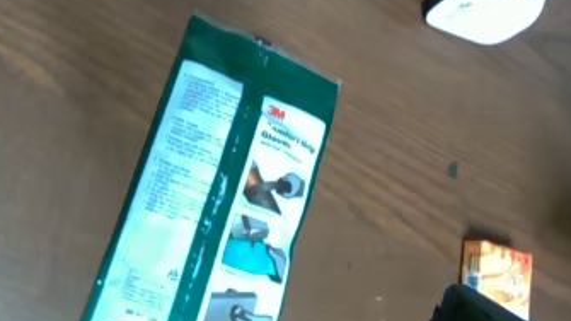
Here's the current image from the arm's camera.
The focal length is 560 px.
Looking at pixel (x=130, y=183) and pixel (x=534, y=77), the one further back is pixel (x=534, y=77).
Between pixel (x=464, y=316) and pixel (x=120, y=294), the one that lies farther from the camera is pixel (x=120, y=294).
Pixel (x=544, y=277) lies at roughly 554 millimetres from the camera.
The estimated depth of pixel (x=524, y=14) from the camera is 512 millimetres.
